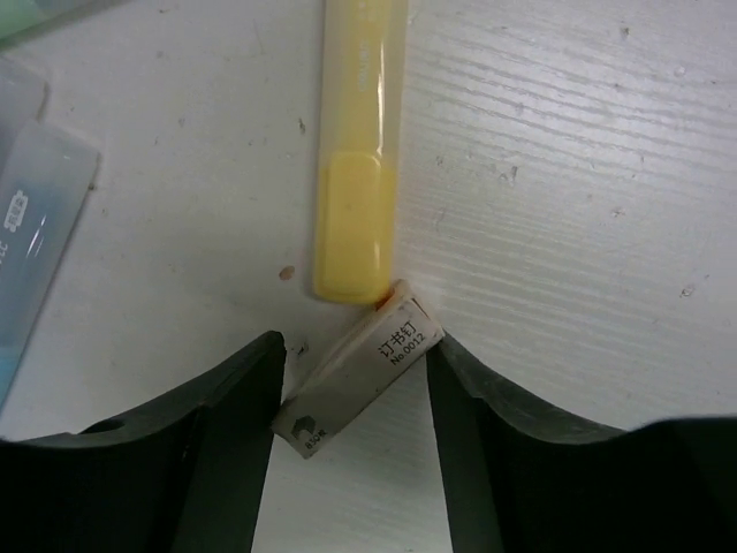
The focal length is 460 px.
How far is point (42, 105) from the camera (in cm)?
14.5
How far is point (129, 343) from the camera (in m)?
0.157
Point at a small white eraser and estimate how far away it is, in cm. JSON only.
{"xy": [400, 331], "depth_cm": 12.1}
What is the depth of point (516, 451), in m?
0.065
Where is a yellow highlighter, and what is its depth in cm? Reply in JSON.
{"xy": [364, 29], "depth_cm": 12.8}
